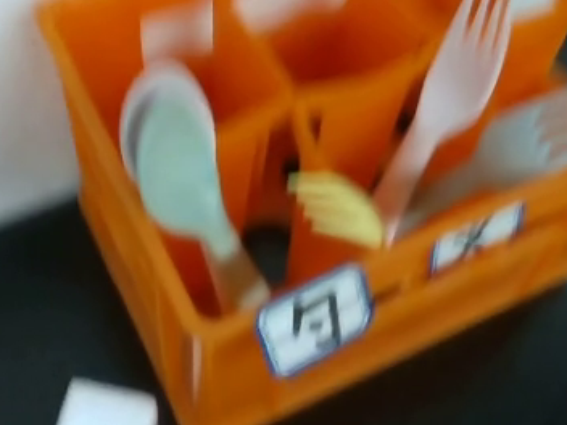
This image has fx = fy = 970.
Q1. Distance between the spot at pixel (455, 97) and the spot at pixel (348, 247) please
Give it in cm.
A1. The distance is about 7.6 centimeters.

Q2. What's the spatial distance between the spot at pixel (376, 105) and the spot at pixel (559, 248) (cm)?
A2. My estimate is 11.2 centimeters.

Q3. What's the range from the camera to the spot at pixel (34, 160) (cm)?
A3. That's 43.3 centimeters.

